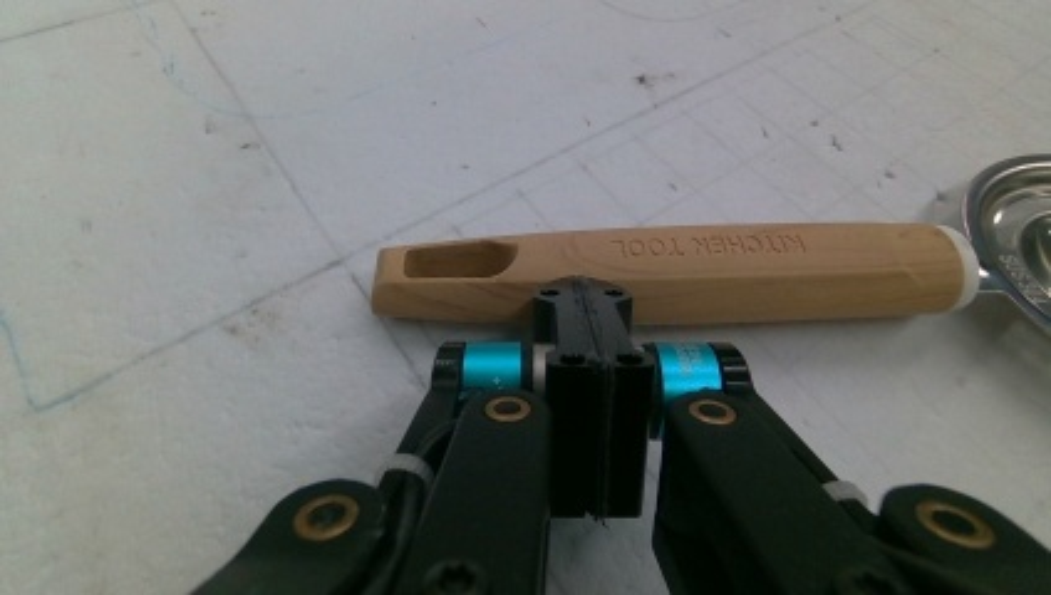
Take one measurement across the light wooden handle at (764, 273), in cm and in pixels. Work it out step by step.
True span ≈ 12.8 cm
Opposite edges: (375, 282), (977, 269)
Span in the image = √((977 − 375)² + (282 − 269)²) = 602 px
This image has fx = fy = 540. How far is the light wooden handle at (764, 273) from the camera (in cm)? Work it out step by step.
Depth = focal length × true span / span in the image = 540 × 12.8 / 602 = 11.5 cm
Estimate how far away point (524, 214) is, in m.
0.134
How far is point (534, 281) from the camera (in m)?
0.100
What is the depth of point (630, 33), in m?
0.178
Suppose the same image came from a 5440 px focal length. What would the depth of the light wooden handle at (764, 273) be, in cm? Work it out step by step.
Depth = focal length × true span / span in the image = 5440 × 12.8 / 602 = 115.7 cm
